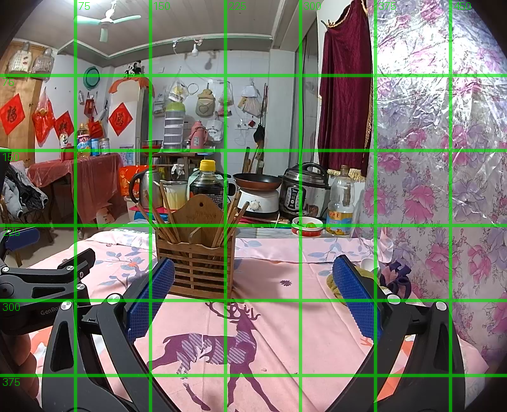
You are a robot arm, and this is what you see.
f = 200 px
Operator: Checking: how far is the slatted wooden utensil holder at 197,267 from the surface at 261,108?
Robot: 91.6 inches
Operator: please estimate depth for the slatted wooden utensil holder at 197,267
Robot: 12.9 inches
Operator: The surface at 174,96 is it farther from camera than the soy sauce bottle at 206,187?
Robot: yes
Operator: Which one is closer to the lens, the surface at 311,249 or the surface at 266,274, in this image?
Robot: the surface at 266,274
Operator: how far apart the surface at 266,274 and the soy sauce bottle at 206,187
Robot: 9.7 inches
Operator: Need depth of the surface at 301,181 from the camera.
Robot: 36.6 inches
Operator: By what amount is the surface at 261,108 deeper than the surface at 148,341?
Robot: 80.3 inches
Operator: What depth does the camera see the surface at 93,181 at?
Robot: 54.0 inches
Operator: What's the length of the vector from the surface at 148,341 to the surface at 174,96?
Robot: 105.9 inches
